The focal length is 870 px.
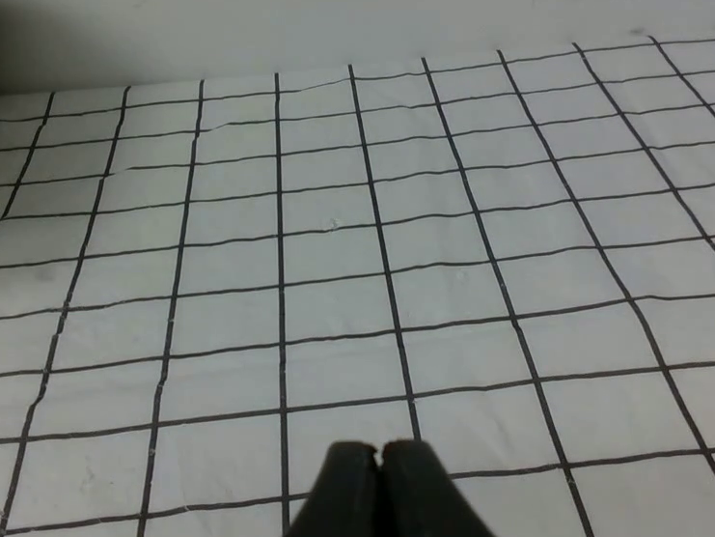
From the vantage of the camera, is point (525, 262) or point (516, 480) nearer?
point (516, 480)

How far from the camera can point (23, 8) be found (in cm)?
54.2

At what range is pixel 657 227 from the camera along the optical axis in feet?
1.322

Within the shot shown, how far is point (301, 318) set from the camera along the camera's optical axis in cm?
37.0

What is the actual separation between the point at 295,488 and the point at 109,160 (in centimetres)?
26.6

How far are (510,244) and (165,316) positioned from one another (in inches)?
6.22

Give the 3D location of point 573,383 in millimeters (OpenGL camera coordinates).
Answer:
(80, -43, -326)

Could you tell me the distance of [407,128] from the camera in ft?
1.635

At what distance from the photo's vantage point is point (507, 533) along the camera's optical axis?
0.277m

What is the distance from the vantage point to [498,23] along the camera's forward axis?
1.834ft

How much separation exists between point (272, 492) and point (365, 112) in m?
0.280

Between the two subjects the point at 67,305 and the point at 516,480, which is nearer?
the point at 516,480

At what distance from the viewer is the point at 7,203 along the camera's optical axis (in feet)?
1.527

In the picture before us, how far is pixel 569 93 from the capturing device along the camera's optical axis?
0.516m

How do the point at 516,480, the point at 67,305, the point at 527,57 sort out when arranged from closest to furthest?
1. the point at 516,480
2. the point at 67,305
3. the point at 527,57

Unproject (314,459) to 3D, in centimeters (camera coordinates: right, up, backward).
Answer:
(-1.5, -6.7, -30.7)

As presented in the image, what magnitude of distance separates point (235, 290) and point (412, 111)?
182 mm

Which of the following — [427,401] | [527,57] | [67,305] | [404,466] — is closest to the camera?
[404,466]

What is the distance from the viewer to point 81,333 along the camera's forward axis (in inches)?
14.65

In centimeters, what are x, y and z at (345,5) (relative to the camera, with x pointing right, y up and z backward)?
(-0.7, 16.4, -54.8)

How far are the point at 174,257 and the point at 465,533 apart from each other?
13.37 inches

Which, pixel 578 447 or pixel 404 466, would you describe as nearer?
pixel 404 466

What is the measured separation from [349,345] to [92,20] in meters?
0.314
